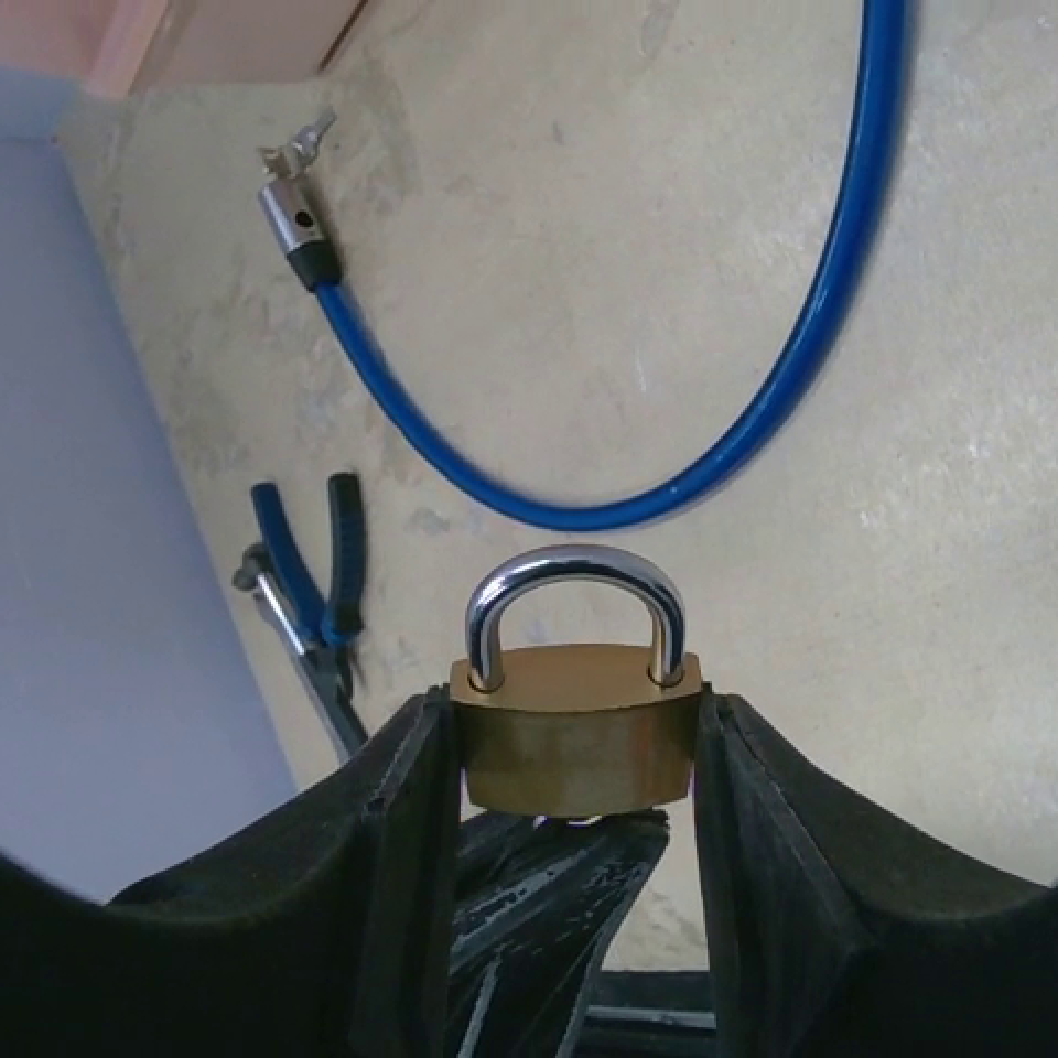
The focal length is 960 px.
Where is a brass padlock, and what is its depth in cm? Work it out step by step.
Location: (580, 710)
Edges: (553, 546), (597, 814)
Size in the image = sqrt((597 - 553)^2 + (814 - 546)^2) = 272 px
Physical size ≈ 4.3 cm
Depth = focal length * physical size / size in the image = 960 * 4.3 / 272 = 15.2 cm
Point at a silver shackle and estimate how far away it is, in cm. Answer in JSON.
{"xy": [600, 563], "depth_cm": 14.8}
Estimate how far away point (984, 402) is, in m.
0.304
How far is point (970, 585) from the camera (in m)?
0.320
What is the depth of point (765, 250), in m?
0.346
